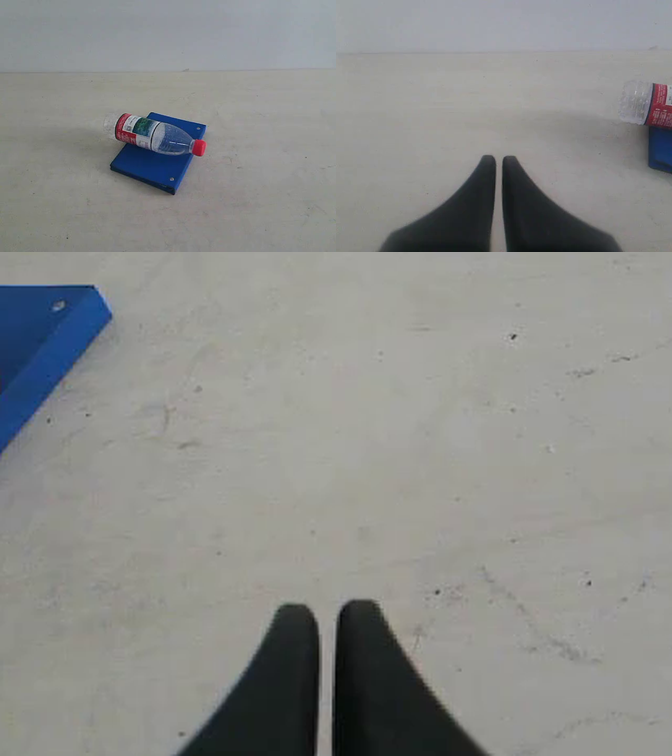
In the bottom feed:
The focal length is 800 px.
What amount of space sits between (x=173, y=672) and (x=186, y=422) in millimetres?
125

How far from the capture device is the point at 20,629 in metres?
0.32

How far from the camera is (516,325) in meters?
0.34

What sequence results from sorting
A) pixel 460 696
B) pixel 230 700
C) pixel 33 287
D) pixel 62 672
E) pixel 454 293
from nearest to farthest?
1. pixel 230 700
2. pixel 460 696
3. pixel 62 672
4. pixel 454 293
5. pixel 33 287

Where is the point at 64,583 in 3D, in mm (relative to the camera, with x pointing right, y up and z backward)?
(-111, -32, -331)

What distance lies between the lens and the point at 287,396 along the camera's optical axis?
0.36m

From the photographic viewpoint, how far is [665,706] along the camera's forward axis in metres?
0.23

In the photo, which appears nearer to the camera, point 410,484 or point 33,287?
point 410,484

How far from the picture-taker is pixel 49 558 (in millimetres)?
341

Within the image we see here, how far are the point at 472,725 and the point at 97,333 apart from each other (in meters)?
0.30

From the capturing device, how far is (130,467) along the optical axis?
1.183 feet

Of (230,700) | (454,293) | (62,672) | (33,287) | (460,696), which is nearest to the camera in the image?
(230,700)

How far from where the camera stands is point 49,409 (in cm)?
40.4

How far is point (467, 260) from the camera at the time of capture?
0.38m

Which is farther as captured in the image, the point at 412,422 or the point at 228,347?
the point at 228,347

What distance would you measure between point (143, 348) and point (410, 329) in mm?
145

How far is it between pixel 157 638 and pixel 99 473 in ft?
0.33

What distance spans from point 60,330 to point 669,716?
1.086 feet

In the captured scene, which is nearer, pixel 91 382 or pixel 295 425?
pixel 295 425

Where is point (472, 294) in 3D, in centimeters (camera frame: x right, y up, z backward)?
(6.2, 9.6, -36.1)

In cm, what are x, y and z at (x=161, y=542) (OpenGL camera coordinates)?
(-7.2, -1.6, -32.8)

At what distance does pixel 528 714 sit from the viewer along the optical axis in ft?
0.80

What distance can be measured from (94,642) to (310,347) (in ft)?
0.53
